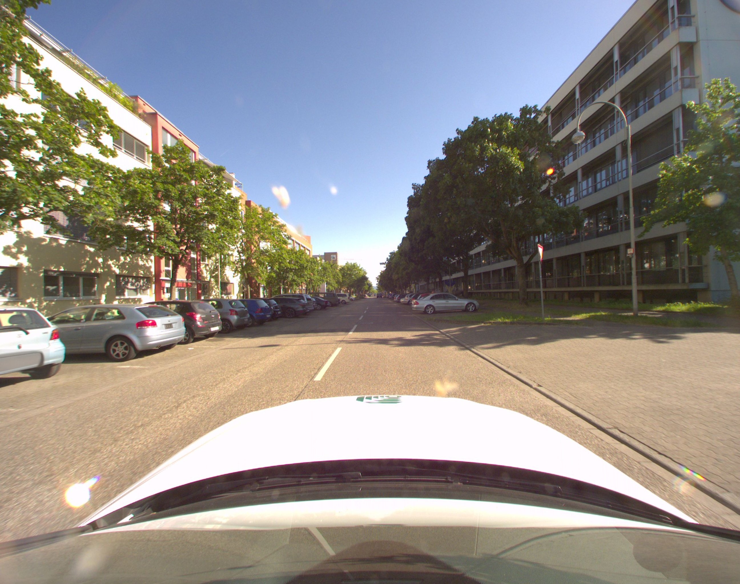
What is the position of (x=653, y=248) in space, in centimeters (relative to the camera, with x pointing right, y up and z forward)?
(1921, 286, 1910)

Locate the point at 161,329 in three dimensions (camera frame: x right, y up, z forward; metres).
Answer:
(-5.75, -1.03, 7.46)

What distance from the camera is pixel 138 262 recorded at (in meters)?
20.3

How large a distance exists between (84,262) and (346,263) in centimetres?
6353

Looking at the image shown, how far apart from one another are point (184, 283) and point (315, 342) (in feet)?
71.0

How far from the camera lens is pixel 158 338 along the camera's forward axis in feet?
24.0

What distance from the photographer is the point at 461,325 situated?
38.6 feet

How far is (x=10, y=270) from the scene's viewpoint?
525 inches

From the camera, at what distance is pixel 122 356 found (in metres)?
6.96

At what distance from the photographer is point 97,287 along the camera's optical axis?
57.4 ft

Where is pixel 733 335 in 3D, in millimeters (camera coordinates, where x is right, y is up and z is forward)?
(8661, -1081, 6689)

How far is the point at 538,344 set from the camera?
7222mm

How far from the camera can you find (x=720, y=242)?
10734mm

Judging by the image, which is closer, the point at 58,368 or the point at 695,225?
the point at 58,368

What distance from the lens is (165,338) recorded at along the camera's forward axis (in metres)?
7.57

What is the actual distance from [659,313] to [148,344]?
1820 centimetres

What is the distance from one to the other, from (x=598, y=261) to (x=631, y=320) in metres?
17.2

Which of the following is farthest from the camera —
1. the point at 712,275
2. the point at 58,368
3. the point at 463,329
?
the point at 712,275

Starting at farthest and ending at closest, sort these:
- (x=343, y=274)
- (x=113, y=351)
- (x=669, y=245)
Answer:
1. (x=343, y=274)
2. (x=669, y=245)
3. (x=113, y=351)

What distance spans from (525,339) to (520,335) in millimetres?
631

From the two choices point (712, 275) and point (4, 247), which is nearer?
point (4, 247)

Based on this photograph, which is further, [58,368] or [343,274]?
[343,274]

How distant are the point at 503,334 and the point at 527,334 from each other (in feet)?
2.24
